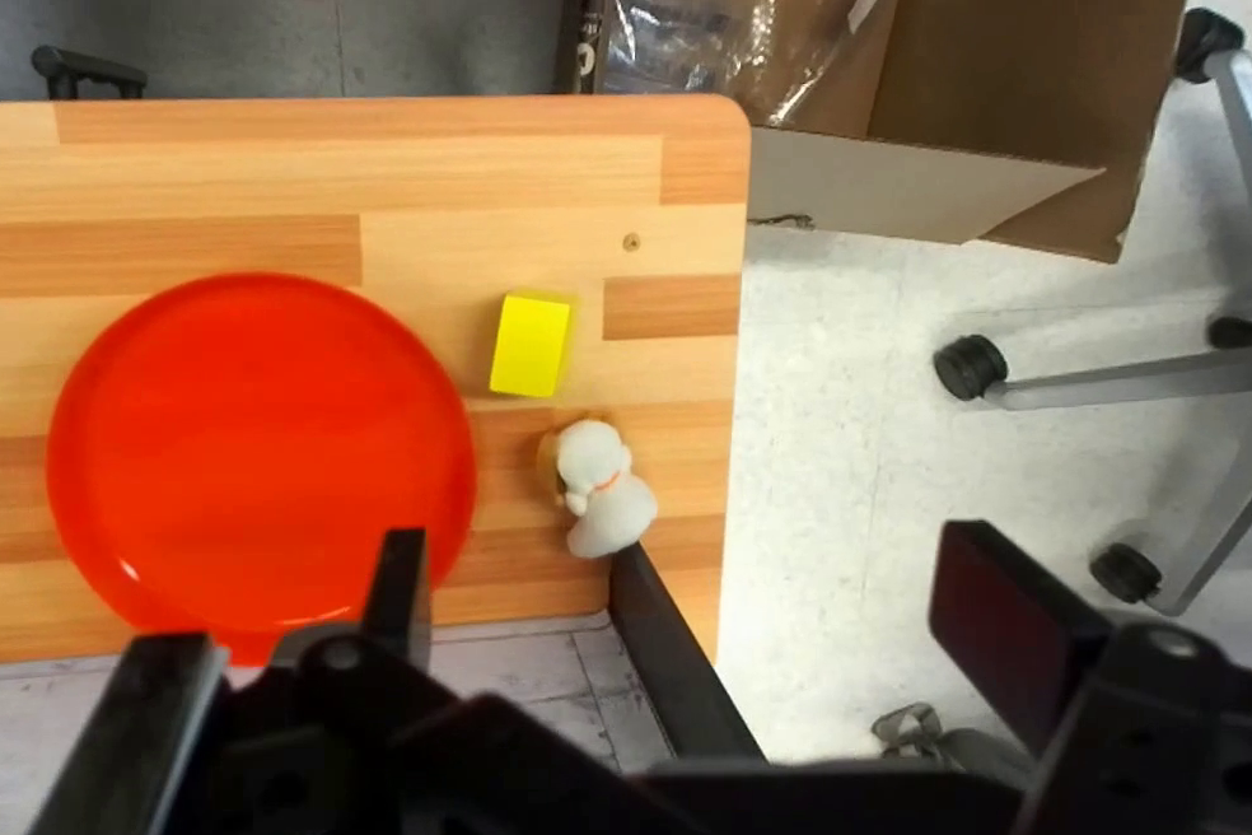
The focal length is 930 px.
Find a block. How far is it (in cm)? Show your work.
Position in the image: (532, 346)
Edge pixels: (524, 397), (541, 292)
Size in the image = √((541 − 524)² + (397 − 292)²) = 106 px
Real size ≈ 4.6 cm
Distance = focal length × real size ÷ size in the image = 930 × 4.6 ÷ 106 = 40.4 cm
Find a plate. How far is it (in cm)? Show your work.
Position in the image: (262, 439)
Edge pixels: (65, 547), (444, 370)
Size in the image = √((444 − 65)² + (547 − 370)²) = 418 px
Real size ≈ 18.4 cm
Distance = focal length × real size ÷ size in the image = 930 × 18.4 ÷ 418 = 40.9 cm
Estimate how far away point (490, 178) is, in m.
0.399
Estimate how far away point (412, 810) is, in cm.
9.4
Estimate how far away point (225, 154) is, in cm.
38.2
